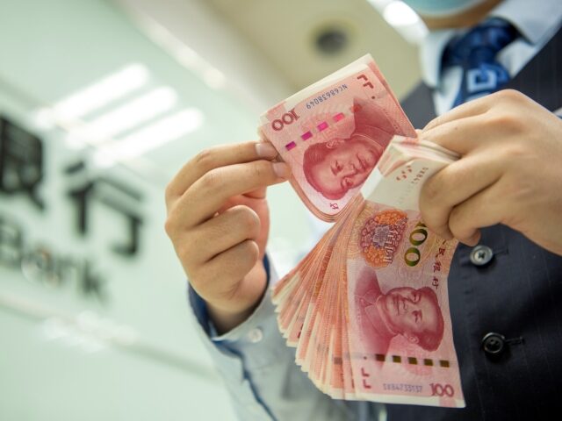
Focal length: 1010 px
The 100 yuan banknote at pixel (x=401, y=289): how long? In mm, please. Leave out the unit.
154
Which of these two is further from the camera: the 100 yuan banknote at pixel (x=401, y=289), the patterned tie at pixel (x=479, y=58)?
patterned tie
